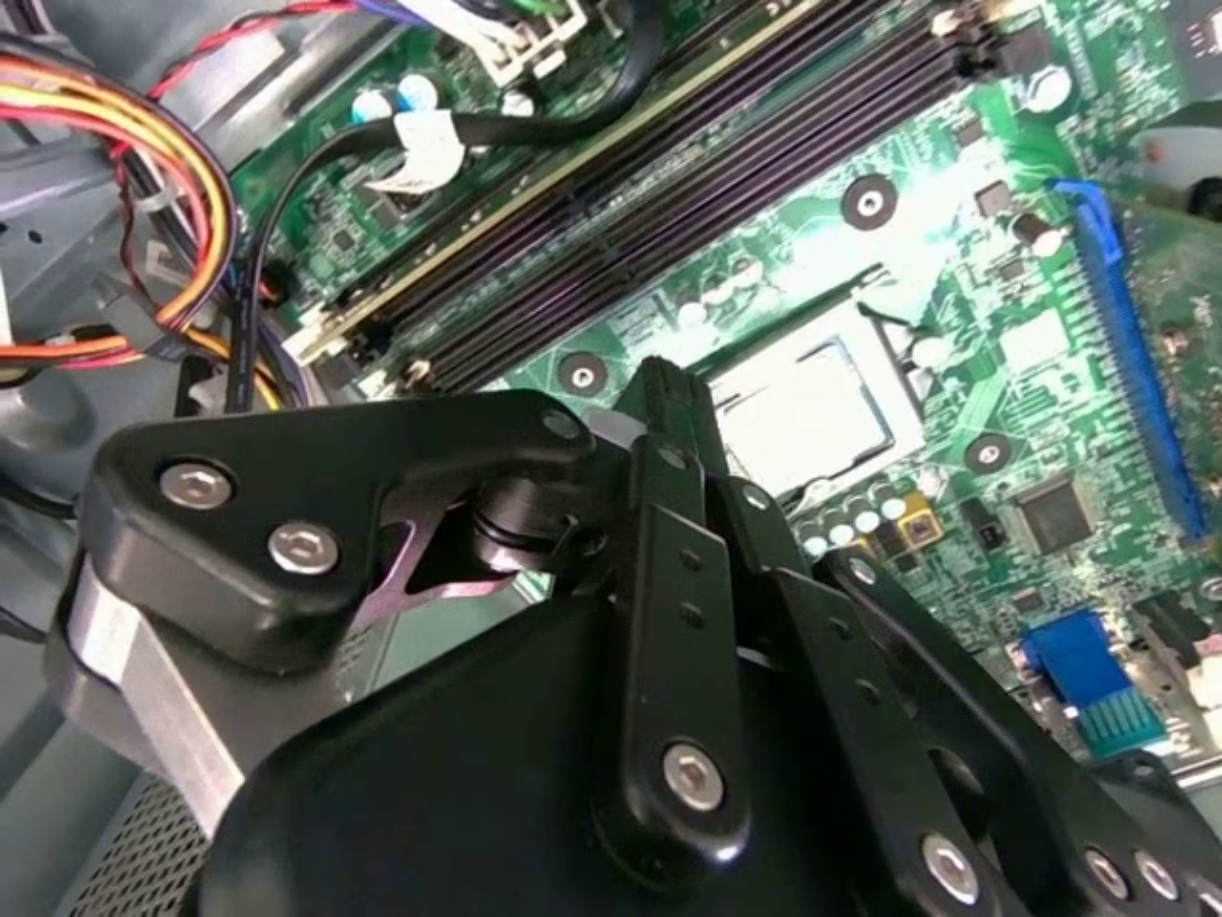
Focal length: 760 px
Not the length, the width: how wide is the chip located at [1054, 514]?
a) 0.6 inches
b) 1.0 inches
a) 0.6 inches
